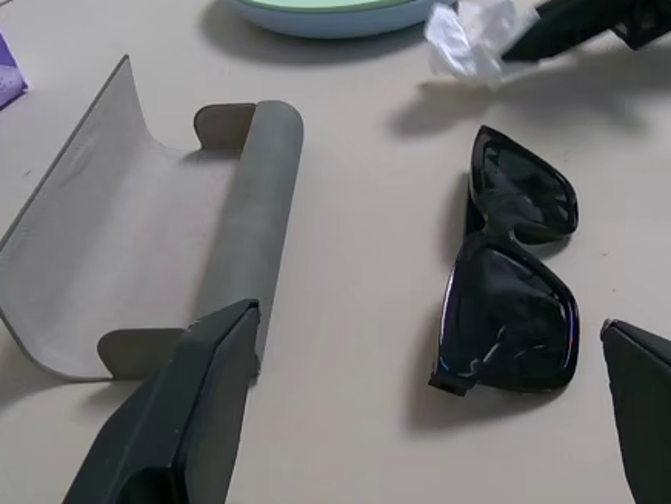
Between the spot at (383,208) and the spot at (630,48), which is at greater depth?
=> spot at (630,48)
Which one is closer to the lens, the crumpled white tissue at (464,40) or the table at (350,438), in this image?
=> table
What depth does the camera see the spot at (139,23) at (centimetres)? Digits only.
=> 48.0
